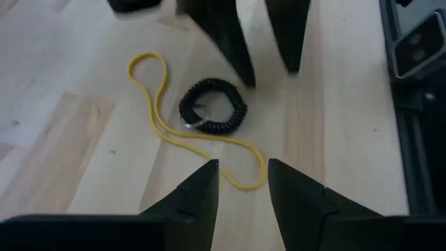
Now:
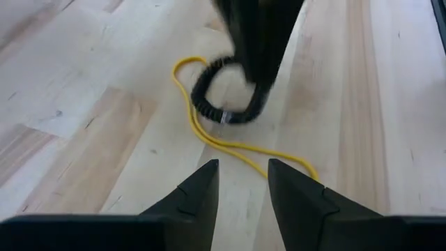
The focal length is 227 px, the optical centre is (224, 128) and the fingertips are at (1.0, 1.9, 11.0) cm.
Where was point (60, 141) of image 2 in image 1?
[21, 150]
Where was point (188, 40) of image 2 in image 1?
[142, 36]
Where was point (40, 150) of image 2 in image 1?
[2, 160]
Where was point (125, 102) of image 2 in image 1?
[82, 107]
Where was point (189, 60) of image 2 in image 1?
[143, 56]
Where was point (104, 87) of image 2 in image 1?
[60, 94]
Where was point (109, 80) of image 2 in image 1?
[63, 86]
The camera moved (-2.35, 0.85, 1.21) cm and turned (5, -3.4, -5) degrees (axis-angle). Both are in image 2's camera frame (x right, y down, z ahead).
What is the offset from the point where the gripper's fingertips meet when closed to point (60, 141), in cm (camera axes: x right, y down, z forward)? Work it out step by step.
Same point in image 1: (21, 150)
Lens distortion: small, but the point shifts too little to triangulate reliably
Depth ≈ 14.6 cm
Right of the camera ≈ -10.7 cm
Down from the camera ≈ 0.9 cm
Offset = (right, down, depth) − fingertips = (-10.7, 0.9, 14.6) − (1.0, 1.9, 11.0) = (-11.7, -1.0, 3.6) cm
Is that point where the fingertips would close? no
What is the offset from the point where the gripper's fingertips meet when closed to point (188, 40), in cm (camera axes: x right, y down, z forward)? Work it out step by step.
Same point in image 1: (142, 36)
Lens distortion: small
With the camera's turn undone = (142, 36) rotated by (-5, 3.4, 5) degrees = (166, 54)
Disparity in x = 166 − 188 = -22 px
Pixels from centre = 166 − 224 = -58 px
Depth = (focal length × move right − pixels from centre × move ahead) / disparity = (227 × (-2.35) − (-58) × 1.21) / (-22) = (-533.45 − (-70.18)) / (-22) = -463.27 / (-22) = 21.1 cm
Right of the camera = (x − centre x) × depth / focal length = (188 − 224) × 21.1 / 227 = -3.3 cm
Down from the camera = (y − centre y) × depth / focal length = (40 − 128) × 21.1 / 227 = -8.2 cm
Offset = (right, down, depth) − fingertips = (-3.3, -8.2, 21.1) − (1.0, 1.9, 11.0) = (-4.3, -10.1, 10.1) cm
Is that point where the fingertips would close? no
